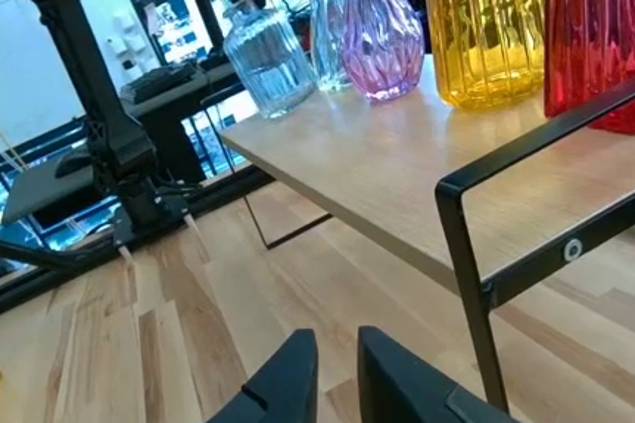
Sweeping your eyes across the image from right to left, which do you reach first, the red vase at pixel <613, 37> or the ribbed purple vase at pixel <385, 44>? the red vase
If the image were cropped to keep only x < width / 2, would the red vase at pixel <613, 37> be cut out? yes
